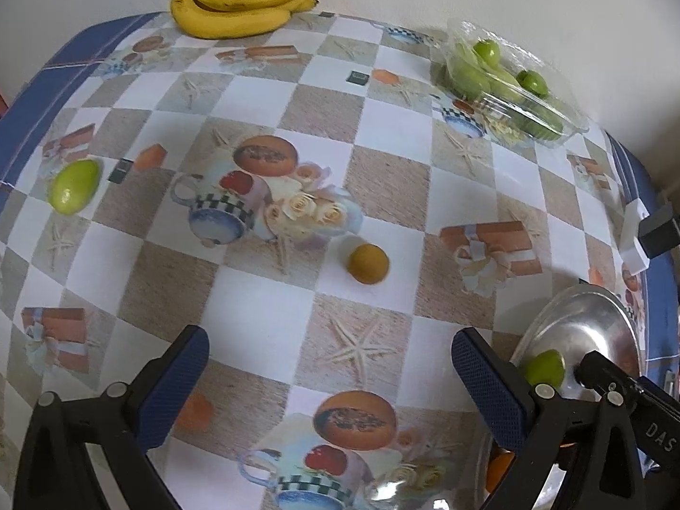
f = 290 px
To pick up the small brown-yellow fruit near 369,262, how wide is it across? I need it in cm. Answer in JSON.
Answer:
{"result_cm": 2.5}
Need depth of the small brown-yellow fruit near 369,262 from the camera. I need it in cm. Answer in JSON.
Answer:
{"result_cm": 17.6}
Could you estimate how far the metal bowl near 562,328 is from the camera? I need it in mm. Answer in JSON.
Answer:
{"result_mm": 183}
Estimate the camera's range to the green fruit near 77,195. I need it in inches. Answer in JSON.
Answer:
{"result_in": 6.8}
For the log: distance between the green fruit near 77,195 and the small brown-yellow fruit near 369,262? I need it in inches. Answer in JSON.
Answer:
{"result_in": 9.3}
